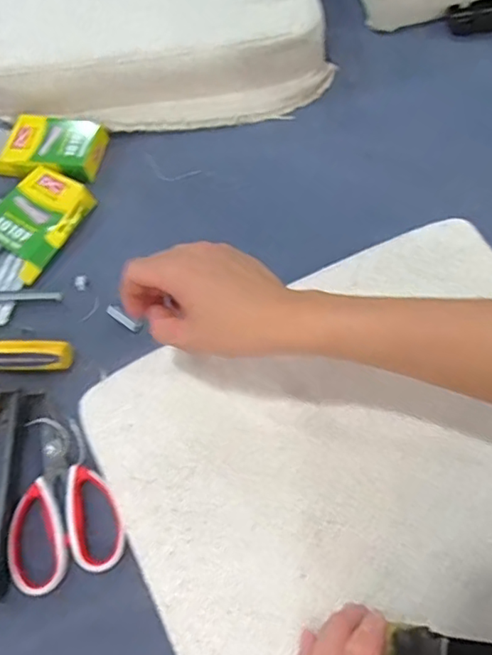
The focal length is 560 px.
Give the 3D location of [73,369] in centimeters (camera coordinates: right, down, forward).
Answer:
(-17.9, 4.2, 59.2)

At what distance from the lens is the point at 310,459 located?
1.486ft

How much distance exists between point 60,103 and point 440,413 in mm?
625

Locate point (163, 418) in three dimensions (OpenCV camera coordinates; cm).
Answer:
(-6.8, 7.5, 47.7)

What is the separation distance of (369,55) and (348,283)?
1.468 ft

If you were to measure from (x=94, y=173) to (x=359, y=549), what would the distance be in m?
0.530

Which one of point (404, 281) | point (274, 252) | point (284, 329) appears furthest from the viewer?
point (274, 252)

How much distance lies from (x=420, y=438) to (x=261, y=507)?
13.8 cm

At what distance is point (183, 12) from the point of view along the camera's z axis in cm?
70.7

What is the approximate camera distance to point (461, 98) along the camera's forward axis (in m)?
0.710

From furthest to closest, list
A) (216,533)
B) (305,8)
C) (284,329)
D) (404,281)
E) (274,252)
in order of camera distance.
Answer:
(305,8) → (274,252) → (404,281) → (216,533) → (284,329)

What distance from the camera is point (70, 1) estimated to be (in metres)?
0.729

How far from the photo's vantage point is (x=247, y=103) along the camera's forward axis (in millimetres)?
749

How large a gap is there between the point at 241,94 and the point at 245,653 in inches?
25.10

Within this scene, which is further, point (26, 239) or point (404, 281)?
point (26, 239)

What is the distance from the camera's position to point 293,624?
1.346 feet

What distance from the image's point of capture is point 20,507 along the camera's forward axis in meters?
0.528

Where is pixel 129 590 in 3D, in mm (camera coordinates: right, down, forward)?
(-97, 220, 493)

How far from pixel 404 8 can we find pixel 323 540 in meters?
0.735

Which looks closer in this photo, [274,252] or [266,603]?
[266,603]

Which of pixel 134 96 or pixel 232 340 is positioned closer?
pixel 232 340

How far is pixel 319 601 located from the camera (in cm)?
41.4

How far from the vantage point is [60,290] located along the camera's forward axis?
63.0 cm
